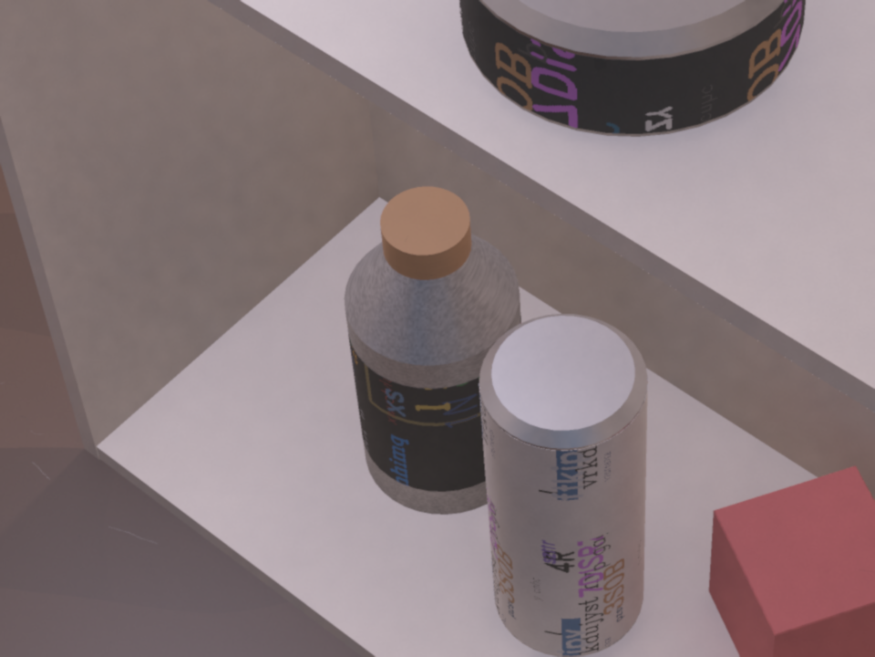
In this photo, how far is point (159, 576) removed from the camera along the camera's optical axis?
0.897 meters

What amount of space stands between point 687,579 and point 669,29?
354 mm

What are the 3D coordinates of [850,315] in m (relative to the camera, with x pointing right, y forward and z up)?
(0.093, 0.550, 0.003)

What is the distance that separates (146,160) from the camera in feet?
2.805

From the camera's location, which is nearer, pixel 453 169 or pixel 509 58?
pixel 509 58

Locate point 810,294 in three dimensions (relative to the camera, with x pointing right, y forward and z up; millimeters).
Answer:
(85, 554, 8)

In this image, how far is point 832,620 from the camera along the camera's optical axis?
0.803 meters

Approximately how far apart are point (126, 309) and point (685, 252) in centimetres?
37.1

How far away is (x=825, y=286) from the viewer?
1.822ft

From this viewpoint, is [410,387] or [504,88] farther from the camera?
[410,387]

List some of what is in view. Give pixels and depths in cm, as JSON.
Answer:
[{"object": "can", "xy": [566, 481], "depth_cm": 76.7}]

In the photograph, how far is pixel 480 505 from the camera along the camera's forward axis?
89.7 centimetres

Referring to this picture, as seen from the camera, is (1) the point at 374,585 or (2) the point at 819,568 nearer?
(2) the point at 819,568

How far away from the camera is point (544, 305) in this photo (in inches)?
37.58

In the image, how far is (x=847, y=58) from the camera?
0.599m

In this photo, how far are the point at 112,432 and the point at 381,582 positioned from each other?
0.125 metres

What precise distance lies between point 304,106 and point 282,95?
18 mm

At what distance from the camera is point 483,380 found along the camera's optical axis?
770 mm
